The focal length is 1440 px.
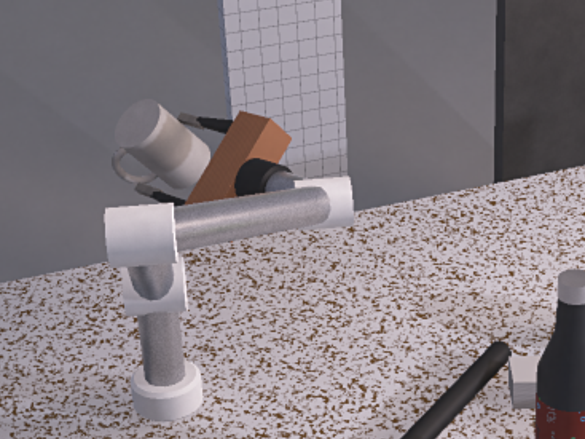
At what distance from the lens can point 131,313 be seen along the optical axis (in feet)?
4.563

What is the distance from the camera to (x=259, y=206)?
1392 mm

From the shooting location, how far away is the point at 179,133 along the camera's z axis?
1.693 m

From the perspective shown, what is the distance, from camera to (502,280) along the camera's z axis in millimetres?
1642

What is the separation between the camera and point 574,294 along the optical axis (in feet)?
3.896

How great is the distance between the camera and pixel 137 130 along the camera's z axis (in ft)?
5.505

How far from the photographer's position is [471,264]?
167.7cm

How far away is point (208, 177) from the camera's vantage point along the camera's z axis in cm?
160.8

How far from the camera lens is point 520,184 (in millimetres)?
1846
